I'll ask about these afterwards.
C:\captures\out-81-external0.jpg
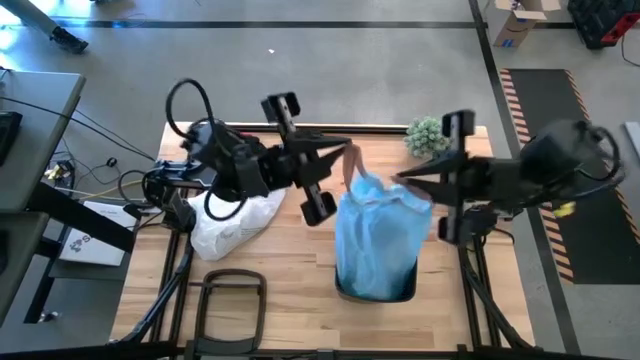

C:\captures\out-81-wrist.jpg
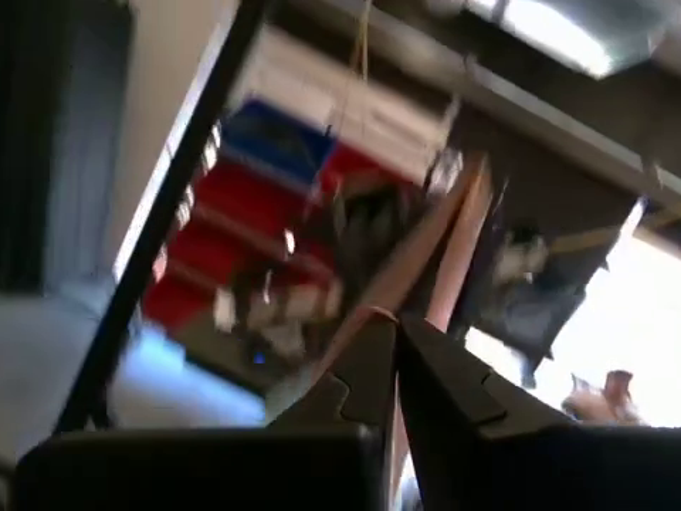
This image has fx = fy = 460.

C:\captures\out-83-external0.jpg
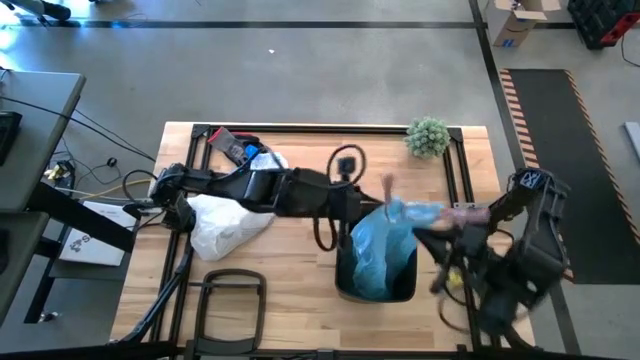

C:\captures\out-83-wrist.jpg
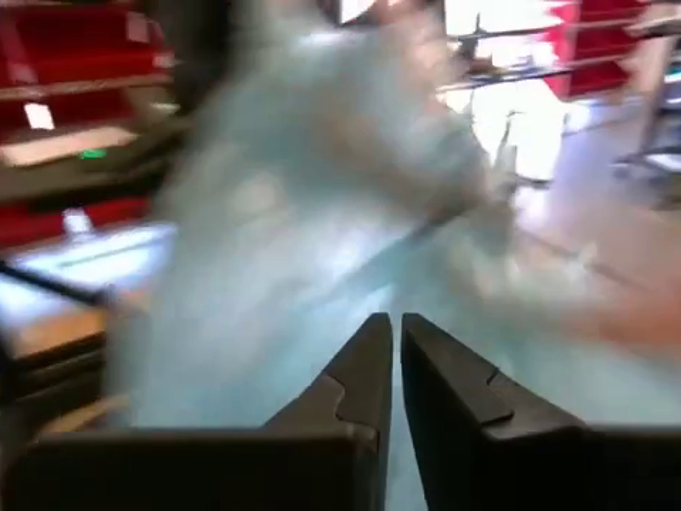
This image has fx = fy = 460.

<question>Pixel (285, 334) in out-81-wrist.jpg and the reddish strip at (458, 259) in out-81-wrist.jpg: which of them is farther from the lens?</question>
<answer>Pixel (285, 334) in out-81-wrist.jpg.</answer>
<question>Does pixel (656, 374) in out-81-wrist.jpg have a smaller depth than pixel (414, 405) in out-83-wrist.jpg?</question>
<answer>No.</answer>
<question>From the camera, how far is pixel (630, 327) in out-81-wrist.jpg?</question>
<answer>3.44 m.</answer>
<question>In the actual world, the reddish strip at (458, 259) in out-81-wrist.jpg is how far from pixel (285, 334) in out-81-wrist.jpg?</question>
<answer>0.09 m.</answer>
